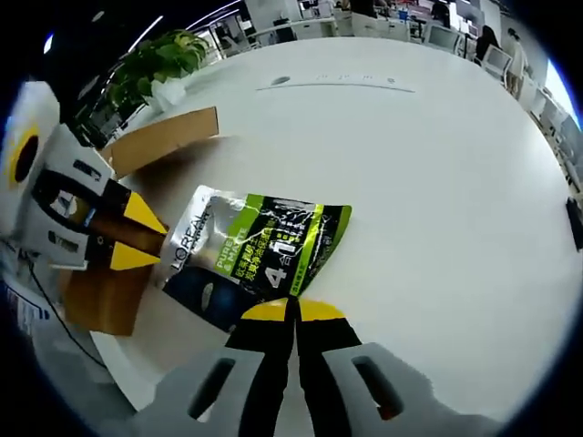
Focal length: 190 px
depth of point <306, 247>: 13.6cm.
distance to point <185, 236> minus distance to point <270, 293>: 4.0cm.
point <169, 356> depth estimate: 11.6cm.
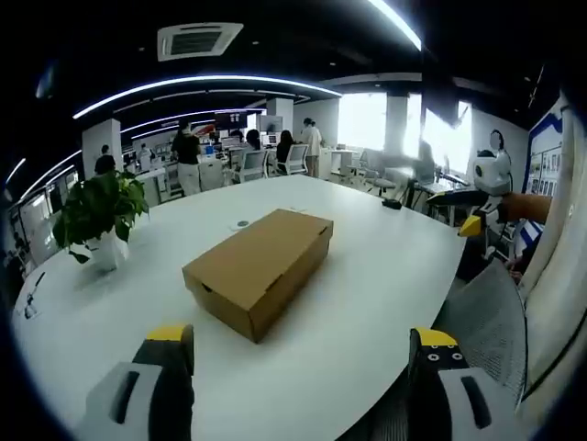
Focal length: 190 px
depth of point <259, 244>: 34.8cm.
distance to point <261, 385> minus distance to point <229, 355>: -3.8cm.
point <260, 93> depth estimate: 437.5cm.
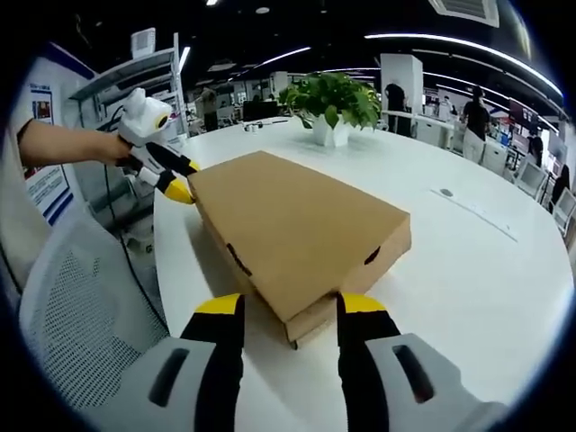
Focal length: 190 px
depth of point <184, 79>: 457.6cm.
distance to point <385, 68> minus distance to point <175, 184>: 344.7cm.
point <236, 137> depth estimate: 101.6cm.
